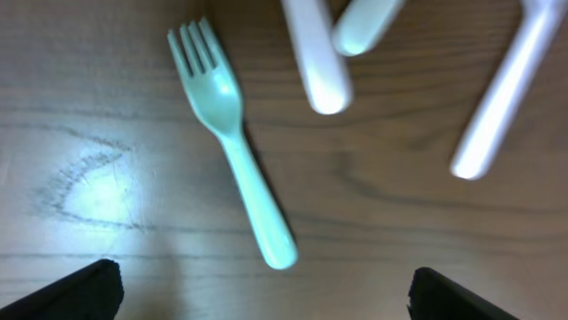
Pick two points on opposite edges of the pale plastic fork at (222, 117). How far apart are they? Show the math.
Actual size ~ 15.9 cm
Endpoints: (184, 25), (286, 267)
Size in the image = sqrt((286 - 184)**2 + (267 - 25)**2) = 263 px
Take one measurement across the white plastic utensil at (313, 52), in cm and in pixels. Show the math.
Actual size ~ 2.0 cm
Endpoints: (296, 58), (333, 47)
Size in the image = sqrt((333 - 296)**2 + (58 - 47)**2) = 39 px
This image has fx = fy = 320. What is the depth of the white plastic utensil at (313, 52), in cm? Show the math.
Distance from the camera = focal length * actual size / size in the image = 320 * 2.0 / 39 = 16.4 cm
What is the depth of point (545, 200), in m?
0.247
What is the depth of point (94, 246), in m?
0.193
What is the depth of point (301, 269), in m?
0.230
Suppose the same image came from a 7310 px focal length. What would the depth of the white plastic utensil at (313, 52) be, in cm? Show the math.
Distance from the camera = focal length * actual size / size in the image = 7310 * 2.0 / 39 = 374.9 cm
